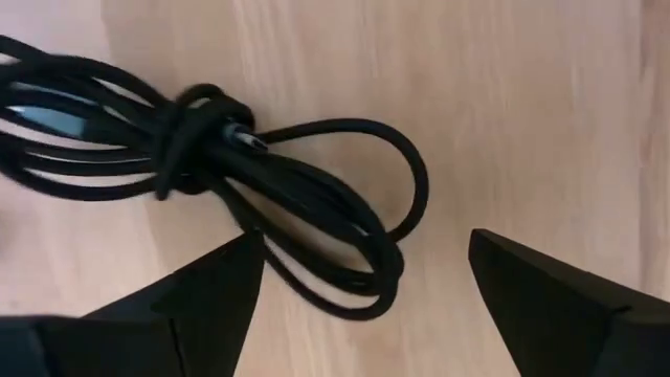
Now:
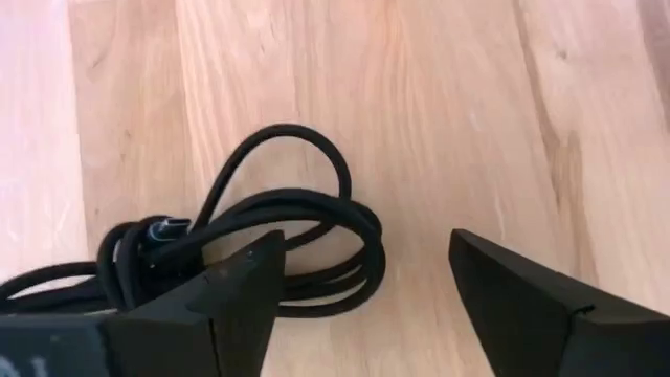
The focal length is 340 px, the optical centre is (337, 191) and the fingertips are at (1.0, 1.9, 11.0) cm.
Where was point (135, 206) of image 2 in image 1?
[174, 67]
